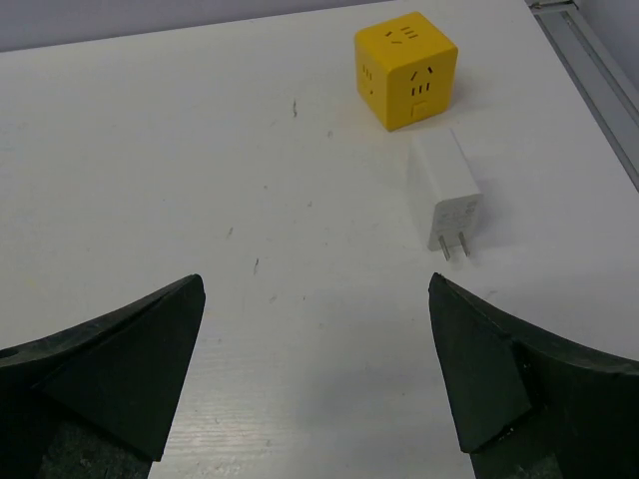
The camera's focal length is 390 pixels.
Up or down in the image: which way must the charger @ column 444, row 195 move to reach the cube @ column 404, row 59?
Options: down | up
up
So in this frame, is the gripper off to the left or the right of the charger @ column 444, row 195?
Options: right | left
left
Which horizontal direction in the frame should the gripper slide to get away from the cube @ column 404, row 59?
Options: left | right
left
